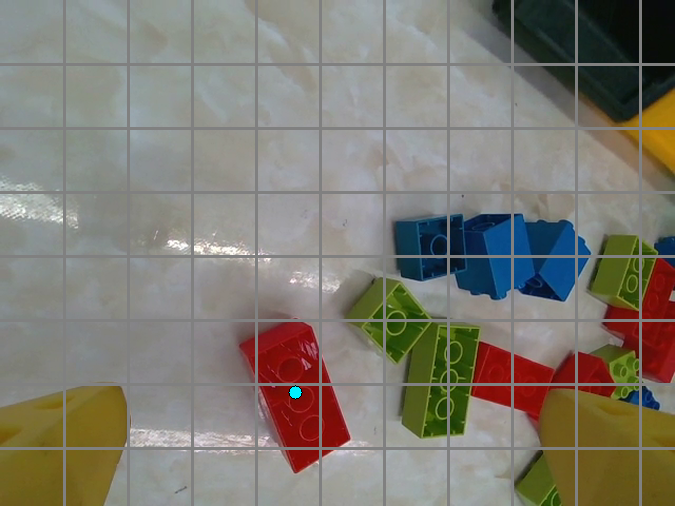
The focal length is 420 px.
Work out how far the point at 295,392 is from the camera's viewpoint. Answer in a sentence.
The picture puts the point at 295,392 at a depth of 7.6 inches.
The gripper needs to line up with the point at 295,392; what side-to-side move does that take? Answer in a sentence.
In the left-right direction, the point at 295,392 is displaced from the claw by 0.7 inches left.
